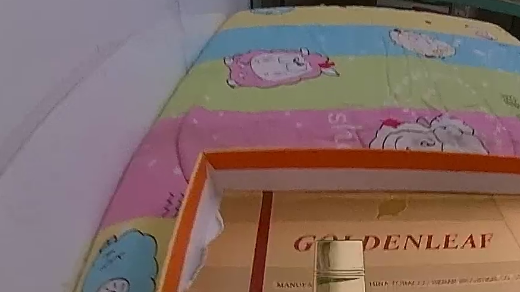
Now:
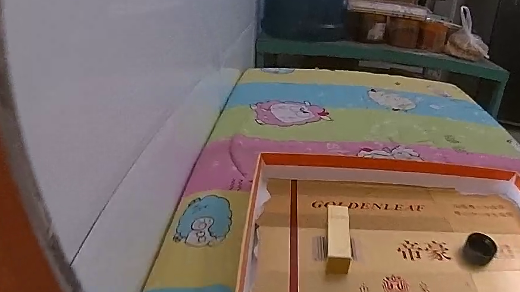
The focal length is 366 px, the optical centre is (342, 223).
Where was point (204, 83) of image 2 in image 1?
[141, 39]
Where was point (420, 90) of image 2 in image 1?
[458, 31]
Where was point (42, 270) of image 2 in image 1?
out of view
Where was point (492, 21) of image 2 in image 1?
out of view
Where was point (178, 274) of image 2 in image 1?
out of view
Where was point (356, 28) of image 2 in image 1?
out of view
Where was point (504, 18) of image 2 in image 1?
out of view
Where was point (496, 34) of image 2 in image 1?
out of view
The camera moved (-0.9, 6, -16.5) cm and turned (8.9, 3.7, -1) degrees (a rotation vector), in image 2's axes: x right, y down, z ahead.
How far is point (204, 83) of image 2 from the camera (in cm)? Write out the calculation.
Same point in image 1: (141, 39)
Lens distortion: too large to triangulate
Depth by eye ≈ 43.1 cm
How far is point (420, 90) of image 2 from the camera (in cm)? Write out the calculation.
Same point in image 1: (458, 31)
Lens distortion: too large to triangulate
Depth by eye ≈ 72.9 cm
